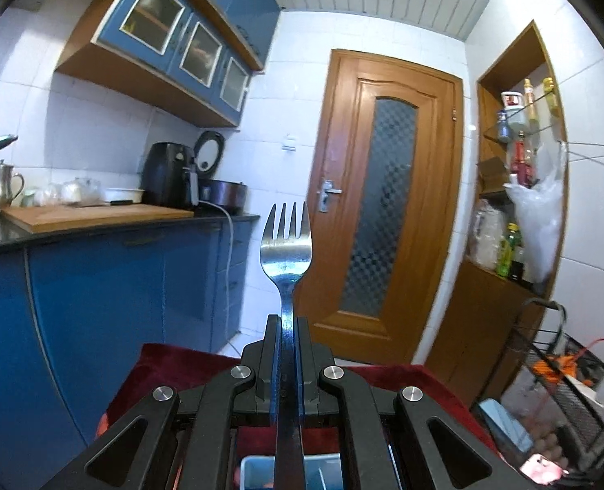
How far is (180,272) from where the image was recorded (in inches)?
32.30

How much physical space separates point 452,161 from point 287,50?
1.243 metres

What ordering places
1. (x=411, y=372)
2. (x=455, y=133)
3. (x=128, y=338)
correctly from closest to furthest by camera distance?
(x=411, y=372) < (x=128, y=338) < (x=455, y=133)

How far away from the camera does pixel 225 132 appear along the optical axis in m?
1.427

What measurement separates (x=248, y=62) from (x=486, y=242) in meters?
1.643

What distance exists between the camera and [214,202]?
47.90 inches

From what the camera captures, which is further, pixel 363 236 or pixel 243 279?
pixel 243 279

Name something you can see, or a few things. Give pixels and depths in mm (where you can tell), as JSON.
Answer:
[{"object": "white wall tiles", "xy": [104, 121], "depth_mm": 734}, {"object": "steel fork", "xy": [286, 247], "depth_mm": 132}, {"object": "cupboards", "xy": [181, 47]}]

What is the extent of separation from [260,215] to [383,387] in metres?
1.217

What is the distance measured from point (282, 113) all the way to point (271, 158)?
0.297 meters

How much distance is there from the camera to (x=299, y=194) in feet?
4.621

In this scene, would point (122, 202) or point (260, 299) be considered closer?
point (122, 202)

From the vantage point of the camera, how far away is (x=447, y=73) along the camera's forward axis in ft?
3.726

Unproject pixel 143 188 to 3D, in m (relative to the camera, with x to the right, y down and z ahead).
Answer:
(-0.673, -0.250, 0.908)

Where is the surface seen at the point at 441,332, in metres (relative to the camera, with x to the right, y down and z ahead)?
(0.773, 0.465, 1.167)

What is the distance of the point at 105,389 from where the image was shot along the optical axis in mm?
462

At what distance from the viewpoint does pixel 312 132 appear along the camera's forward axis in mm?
1350

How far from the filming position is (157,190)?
89.4 centimetres
